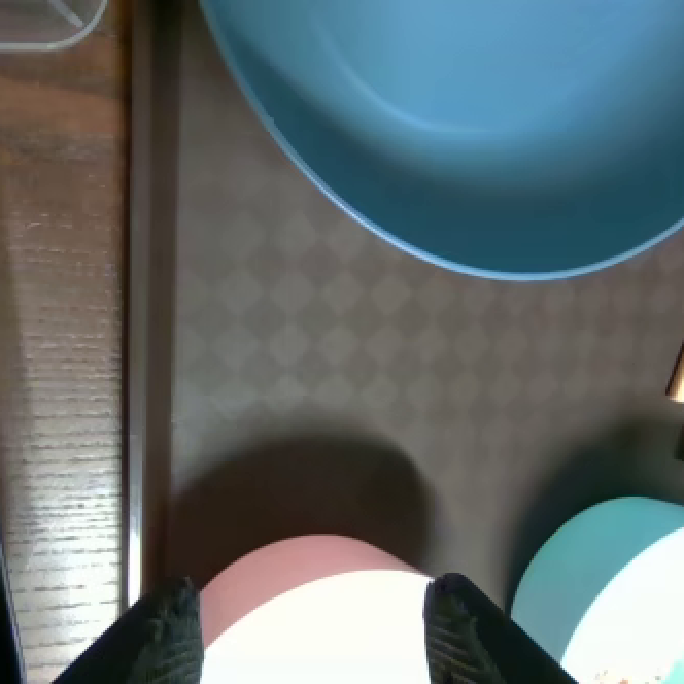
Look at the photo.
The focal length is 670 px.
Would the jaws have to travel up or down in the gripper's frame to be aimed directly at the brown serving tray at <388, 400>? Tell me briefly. Move the gripper down.
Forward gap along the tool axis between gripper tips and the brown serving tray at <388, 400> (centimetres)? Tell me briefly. Roughly 14.1 centimetres ahead of the tips.
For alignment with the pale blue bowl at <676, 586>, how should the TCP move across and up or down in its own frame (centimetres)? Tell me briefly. It's 16.6 centimetres to the right and 14.5 centimetres down.
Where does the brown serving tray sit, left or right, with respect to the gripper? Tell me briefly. The answer is right.
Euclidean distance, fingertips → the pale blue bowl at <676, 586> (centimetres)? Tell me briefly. 26.9 centimetres.
